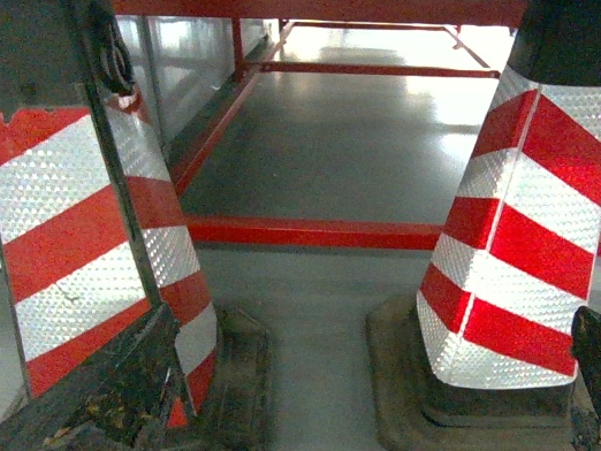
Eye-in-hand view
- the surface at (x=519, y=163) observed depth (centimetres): 49.4
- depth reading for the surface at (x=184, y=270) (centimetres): 59.0
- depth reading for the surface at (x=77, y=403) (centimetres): 7.2
